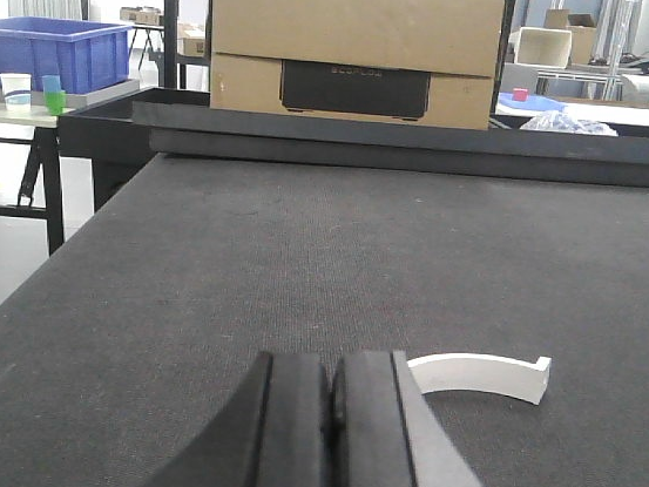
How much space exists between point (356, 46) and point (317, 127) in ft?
0.461

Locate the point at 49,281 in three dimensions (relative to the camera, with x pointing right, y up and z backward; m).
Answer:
(-0.241, -0.033, -0.512)

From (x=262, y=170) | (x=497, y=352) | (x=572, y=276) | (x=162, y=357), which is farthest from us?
(x=262, y=170)

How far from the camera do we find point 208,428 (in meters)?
0.090

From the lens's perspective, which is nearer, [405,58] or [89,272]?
[89,272]

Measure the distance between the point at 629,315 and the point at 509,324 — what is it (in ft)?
0.407

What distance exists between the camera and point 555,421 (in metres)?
0.379

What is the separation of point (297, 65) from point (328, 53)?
0.170 ft

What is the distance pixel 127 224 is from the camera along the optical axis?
2.123ft

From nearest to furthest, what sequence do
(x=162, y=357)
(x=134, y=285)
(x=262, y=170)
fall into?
(x=162, y=357), (x=134, y=285), (x=262, y=170)

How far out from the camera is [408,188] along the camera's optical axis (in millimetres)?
870

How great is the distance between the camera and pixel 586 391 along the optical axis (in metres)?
0.414

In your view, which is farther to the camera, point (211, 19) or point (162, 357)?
point (211, 19)

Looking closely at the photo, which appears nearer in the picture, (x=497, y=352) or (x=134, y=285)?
(x=497, y=352)

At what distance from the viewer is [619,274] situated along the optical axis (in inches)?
24.53

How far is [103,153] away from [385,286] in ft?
3.178

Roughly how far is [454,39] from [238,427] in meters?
0.927

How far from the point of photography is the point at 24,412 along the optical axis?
349mm

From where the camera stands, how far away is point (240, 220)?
2.251 ft

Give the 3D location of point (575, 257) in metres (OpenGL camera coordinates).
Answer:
(0.280, -0.016, -0.655)

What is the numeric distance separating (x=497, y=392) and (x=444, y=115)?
2.102 feet

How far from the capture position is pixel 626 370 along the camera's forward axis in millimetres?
444

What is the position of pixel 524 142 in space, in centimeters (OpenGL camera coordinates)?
(32.6, 16.5, -94.9)
